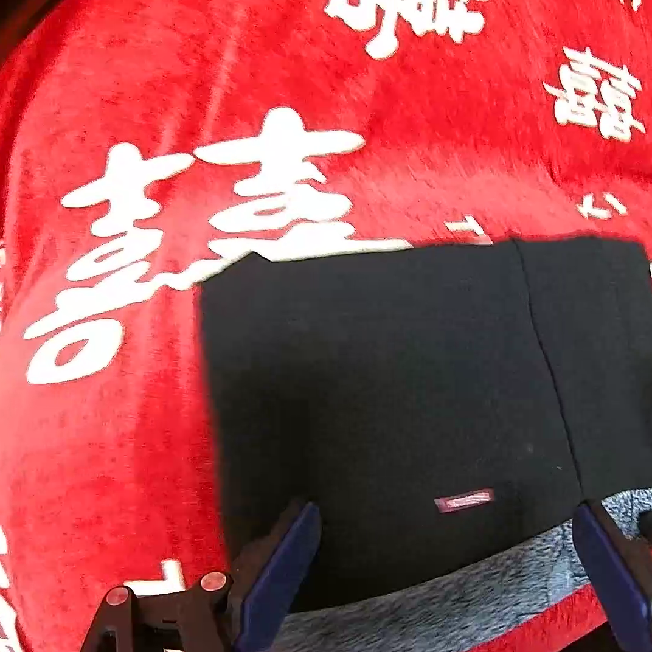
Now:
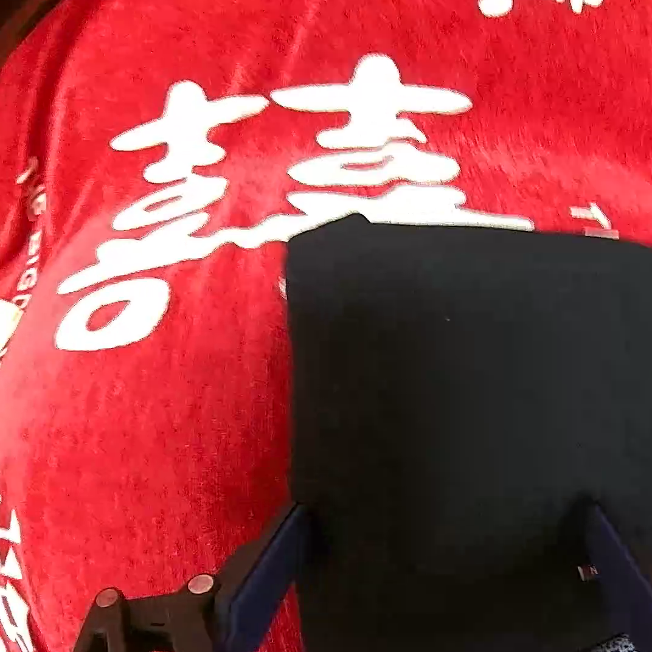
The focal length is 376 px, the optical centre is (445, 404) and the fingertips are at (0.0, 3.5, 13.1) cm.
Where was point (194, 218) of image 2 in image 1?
[137, 267]
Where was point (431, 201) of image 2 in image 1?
[324, 236]
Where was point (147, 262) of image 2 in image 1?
[100, 306]
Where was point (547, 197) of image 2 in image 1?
[426, 217]
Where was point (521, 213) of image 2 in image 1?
[400, 236]
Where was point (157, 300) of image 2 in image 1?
[113, 336]
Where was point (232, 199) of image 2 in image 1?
[166, 248]
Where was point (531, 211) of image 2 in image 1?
[409, 233]
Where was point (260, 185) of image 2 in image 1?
[188, 234]
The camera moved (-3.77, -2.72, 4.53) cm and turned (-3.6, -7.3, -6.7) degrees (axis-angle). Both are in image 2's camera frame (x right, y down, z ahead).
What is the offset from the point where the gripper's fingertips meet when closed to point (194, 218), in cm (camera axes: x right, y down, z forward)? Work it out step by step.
Match in image 1: (137, 267)
Lens distortion: too large to triangulate
Estimated depth ≈ 21.0 cm
Right of the camera ≈ -18.9 cm
Down from the camera ≈ -14.0 cm
From the fingertips = (right, down, depth) - fingertips = (-18.9, -14.0, 21.0) - (0.0, 3.5, 13.1) = (-18.9, -17.5, 7.9) cm
Between the fingers? no
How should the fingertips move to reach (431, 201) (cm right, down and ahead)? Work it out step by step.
Match in image 1: (324, 236)
Lens distortion: too large to triangulate
Estimated depth ≈ 23.1 cm
Right of the camera ≈ -1.0 cm
Down from the camera ≈ -13.9 cm
From the fingertips = (right, down, depth) - fingertips = (-1.0, -13.9, 23.1) - (0.0, 3.5, 13.1) = (-1.0, -17.4, 10.0) cm
Between the fingers? no
